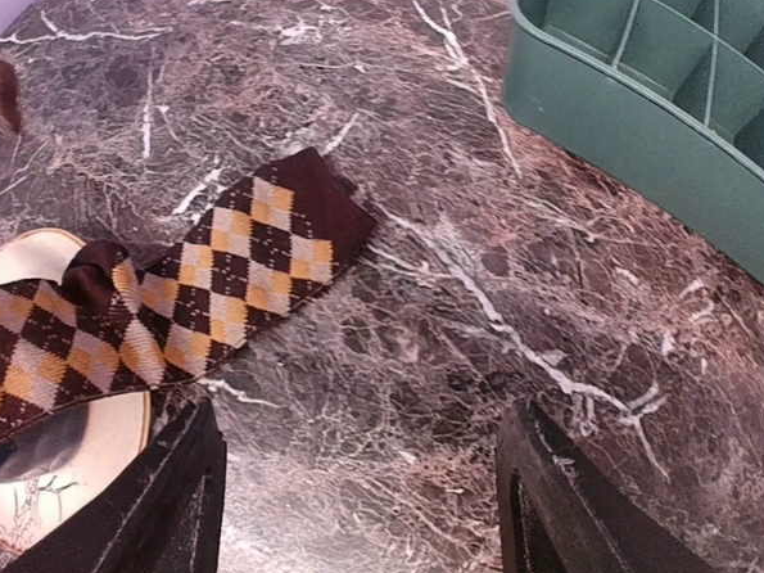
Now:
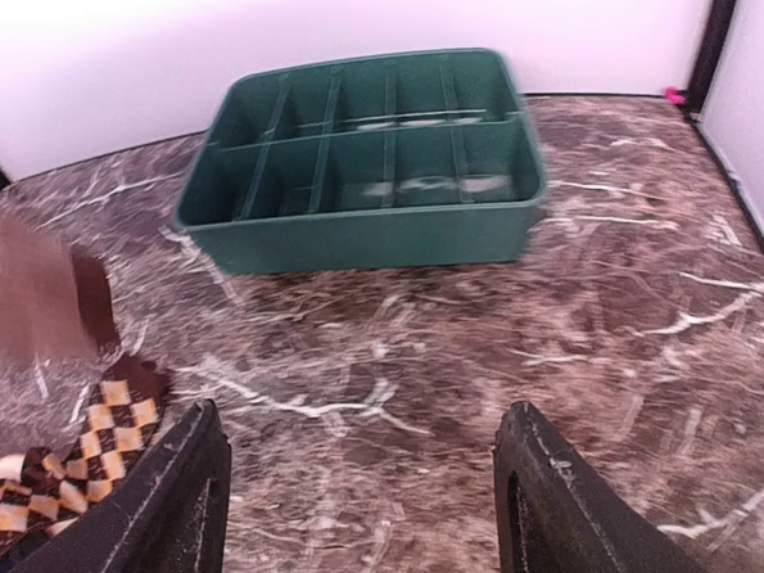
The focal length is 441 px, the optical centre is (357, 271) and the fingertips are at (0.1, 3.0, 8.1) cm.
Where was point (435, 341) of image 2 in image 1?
[717, 366]
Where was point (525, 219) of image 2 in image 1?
out of view
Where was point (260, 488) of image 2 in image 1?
[447, 457]
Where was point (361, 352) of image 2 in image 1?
[646, 333]
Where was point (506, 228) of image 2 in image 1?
out of view
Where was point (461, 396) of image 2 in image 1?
[711, 449]
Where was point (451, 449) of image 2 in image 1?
[676, 507]
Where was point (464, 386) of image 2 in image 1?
[718, 438]
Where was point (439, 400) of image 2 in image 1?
[693, 442]
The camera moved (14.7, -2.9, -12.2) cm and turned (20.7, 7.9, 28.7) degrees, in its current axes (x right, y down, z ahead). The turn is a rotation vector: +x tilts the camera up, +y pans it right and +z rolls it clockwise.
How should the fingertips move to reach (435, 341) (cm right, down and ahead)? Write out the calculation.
Match in image 1: (717, 366)
Lens distortion: too large to triangulate
Estimated depth: about 33.4 cm
Right of the camera: about 6.1 cm
Down from the camera: about 5.4 cm
From the fingertips = (right, down, depth) - fingertips = (6.1, 5.4, 33.4) - (0.1, 3.0, 8.1) = (6.0, 2.4, 25.3) cm
Would closing now pinch that exact spot? no
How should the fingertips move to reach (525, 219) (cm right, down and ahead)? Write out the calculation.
Match in image 1: out of view, so can't triangulate
Estimated depth: about 30.3 cm
Right of the camera: about 12.3 cm
Down from the camera: about -3.8 cm
From the fingertips = (right, down, depth) - fingertips = (12.3, -3.8, 30.3) - (0.1, 3.0, 8.1) = (12.2, -6.8, 22.2) cm
Would closing now pinch that exact spot? no
